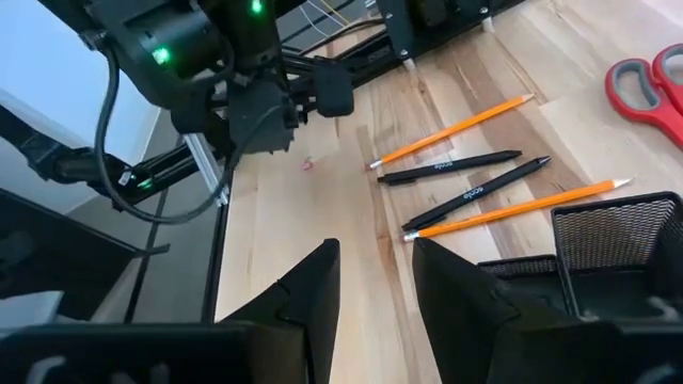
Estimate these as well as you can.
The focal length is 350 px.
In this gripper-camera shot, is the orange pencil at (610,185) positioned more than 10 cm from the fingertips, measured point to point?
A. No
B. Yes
B
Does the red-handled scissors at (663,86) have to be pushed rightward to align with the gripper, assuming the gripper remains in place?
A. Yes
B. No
B
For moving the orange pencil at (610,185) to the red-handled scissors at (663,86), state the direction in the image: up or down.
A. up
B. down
A
